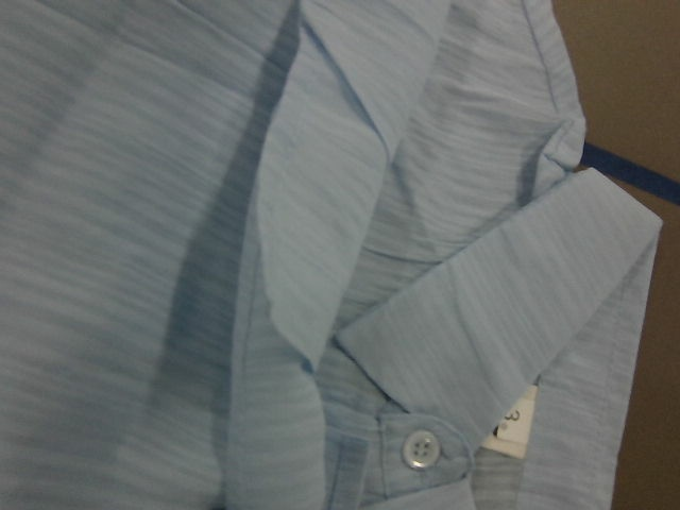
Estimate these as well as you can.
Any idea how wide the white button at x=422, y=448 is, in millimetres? My estimate is 13 millimetres.
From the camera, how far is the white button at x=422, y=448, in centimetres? It's 16 centimetres away.
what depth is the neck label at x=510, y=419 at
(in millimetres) Close to 172 millimetres.
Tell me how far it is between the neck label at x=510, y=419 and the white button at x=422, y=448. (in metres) Straight line: 0.03 metres.
